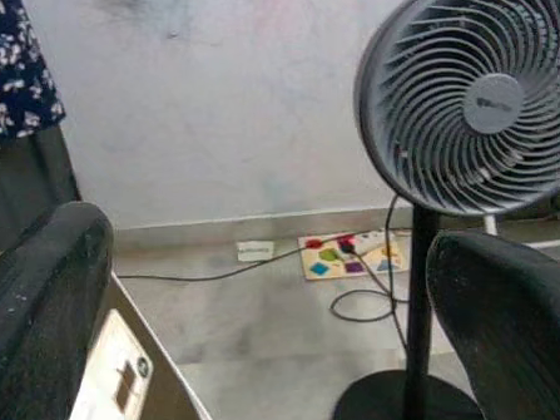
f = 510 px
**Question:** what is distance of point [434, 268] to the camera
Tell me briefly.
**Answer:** About 0.11 m from the camera.

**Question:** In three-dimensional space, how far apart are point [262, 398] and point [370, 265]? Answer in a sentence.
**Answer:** The distance is about 0.49 m.

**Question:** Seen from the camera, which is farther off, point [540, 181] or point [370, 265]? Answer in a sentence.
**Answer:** Point [370, 265] is the farther one.

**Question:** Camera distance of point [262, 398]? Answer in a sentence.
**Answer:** The camera is 1.02 m from point [262, 398].

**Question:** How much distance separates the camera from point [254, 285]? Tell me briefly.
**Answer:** About 1.32 m.

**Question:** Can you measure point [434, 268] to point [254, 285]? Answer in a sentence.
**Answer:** It's about 1.23 m.

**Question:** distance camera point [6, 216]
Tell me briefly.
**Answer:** Depth: 1.02 m.

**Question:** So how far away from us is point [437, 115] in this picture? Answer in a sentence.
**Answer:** I'd estimate 0.55 m.

